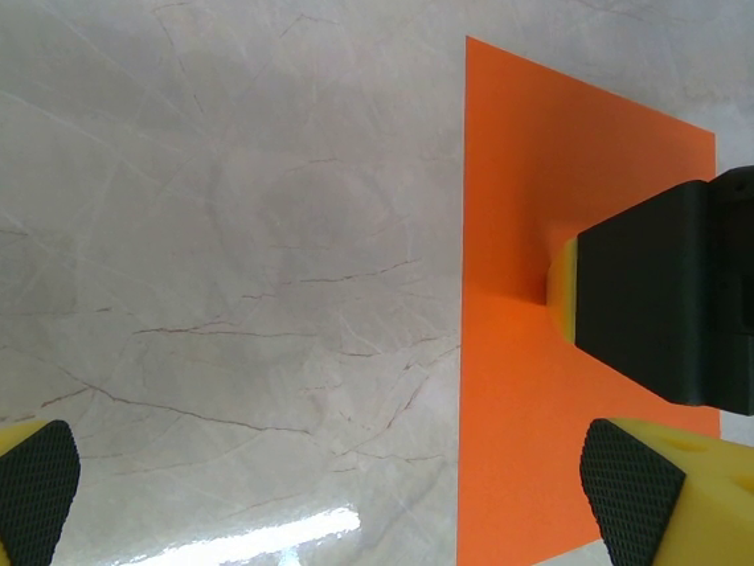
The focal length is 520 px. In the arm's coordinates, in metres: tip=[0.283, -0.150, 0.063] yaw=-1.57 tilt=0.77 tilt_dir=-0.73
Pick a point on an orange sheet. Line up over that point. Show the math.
Orange sheet: at (564, 152)
Going straight down, the gripper lands at: (226, 403)
Error right in the image ~ 0.142 m
Error up in the image ~ 0.085 m
Image right, in the arm's axes = (cos(yaw), sin(yaw)) = (cos(-1.57), sin(-1.57)) = (0.001, -1.000)
Image up, in the arm's axes = (-sin(yaw), cos(yaw)) = (1.000, 0.001)
Move = error right * image right + error up * image up = 0.142 * (0.001, -1.000) + 0.085 * (1.000, 0.001) = (0.085, -0.142) m
New position = tip + move = (0.283, -0.150) + (0.085, -0.142) = (0.368, -0.292) m
Distance to move = sqrt(0.085**2 + (-0.142)**2) = 0.165 m
Lined up before the move (within 0.02 m)? 0.165 >= 0.02, so no
